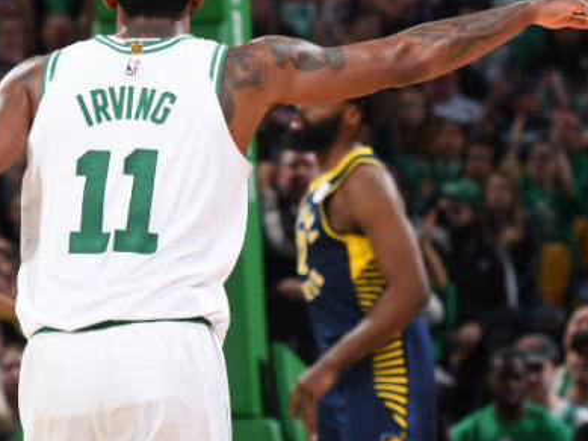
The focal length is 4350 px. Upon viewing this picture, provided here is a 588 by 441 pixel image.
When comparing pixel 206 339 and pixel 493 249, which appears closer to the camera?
pixel 206 339

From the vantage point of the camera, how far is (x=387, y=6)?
101 ft

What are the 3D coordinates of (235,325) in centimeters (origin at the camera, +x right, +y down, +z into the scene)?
(-25, 45, 1877)

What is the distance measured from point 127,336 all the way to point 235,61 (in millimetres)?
877

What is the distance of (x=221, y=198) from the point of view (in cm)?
1093

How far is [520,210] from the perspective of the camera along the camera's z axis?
1071 inches

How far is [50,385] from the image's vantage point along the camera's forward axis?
422 inches

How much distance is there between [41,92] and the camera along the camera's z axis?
11186 millimetres

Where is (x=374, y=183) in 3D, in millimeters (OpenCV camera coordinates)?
(299, -138, 16272)

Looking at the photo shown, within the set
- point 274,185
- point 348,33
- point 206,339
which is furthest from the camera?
point 348,33

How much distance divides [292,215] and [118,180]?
1356 cm

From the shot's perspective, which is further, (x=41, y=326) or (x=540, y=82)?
(x=540, y=82)

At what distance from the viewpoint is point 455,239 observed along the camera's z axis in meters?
26.7

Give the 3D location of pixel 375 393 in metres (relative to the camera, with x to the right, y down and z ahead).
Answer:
(0.31, 0.65, 16.43)

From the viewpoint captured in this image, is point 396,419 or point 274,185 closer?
point 396,419

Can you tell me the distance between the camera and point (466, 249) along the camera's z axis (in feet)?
87.1

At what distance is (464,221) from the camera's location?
26.8 m

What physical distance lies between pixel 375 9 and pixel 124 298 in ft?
65.8

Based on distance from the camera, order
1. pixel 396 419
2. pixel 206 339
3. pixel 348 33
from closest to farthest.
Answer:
pixel 206 339 < pixel 396 419 < pixel 348 33

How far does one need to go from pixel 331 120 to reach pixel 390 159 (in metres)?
12.6

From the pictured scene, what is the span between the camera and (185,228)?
35.5 ft

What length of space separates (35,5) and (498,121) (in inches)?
164

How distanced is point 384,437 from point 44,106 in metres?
5.48
